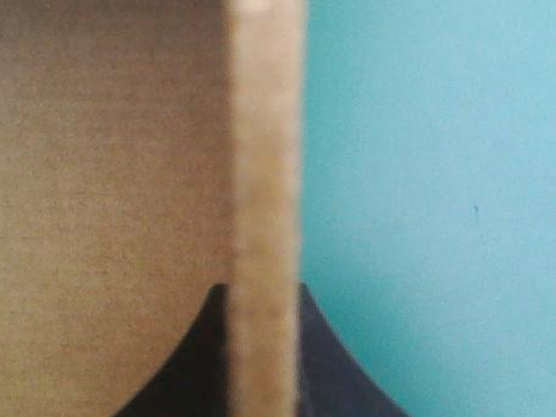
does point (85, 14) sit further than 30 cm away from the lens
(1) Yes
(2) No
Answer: 2
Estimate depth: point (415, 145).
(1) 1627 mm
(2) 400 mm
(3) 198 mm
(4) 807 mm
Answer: 2
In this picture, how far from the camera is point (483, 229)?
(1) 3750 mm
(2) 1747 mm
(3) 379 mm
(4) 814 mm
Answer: 3
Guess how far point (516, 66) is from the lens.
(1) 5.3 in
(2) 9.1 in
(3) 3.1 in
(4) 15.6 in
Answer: 4
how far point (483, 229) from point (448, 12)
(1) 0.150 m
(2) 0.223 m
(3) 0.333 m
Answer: 1
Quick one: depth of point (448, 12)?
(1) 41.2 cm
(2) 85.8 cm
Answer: 1
